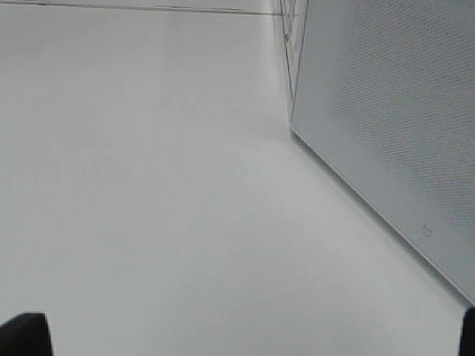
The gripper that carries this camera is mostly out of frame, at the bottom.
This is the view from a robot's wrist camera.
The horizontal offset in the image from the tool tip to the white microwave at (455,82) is 13.0 cm right.
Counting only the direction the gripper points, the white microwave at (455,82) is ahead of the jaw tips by 25.7 cm.
